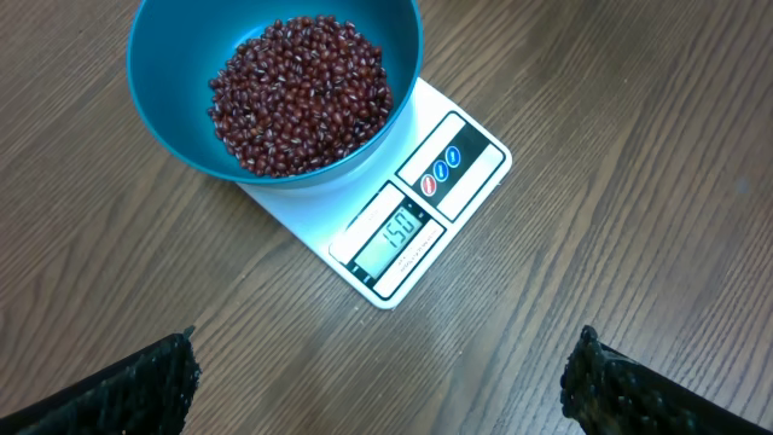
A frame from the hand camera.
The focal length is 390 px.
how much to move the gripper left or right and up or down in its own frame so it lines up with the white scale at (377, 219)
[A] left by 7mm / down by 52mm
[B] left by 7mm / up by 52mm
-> A
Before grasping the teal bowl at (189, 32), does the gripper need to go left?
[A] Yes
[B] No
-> A
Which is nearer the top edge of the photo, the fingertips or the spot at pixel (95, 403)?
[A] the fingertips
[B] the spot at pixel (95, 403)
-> A
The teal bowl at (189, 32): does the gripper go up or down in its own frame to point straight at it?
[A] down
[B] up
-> B
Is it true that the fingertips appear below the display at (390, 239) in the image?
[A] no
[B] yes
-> B
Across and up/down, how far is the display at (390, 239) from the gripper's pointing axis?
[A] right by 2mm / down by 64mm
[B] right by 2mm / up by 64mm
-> A
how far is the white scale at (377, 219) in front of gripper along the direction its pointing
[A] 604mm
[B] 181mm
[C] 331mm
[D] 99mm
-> B
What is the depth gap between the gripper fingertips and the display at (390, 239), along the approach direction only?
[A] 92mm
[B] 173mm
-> B
